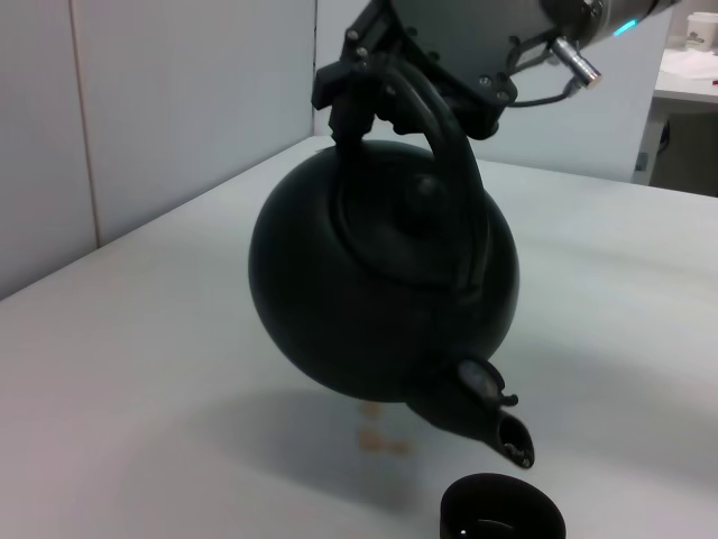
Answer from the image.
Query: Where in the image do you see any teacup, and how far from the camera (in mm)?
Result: 502,520, 308 mm
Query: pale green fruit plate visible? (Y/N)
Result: N
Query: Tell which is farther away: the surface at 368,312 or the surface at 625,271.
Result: I'd go with the surface at 625,271.
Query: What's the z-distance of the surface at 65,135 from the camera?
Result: Close to 509 mm.
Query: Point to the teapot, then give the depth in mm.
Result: 370,292, 269 mm
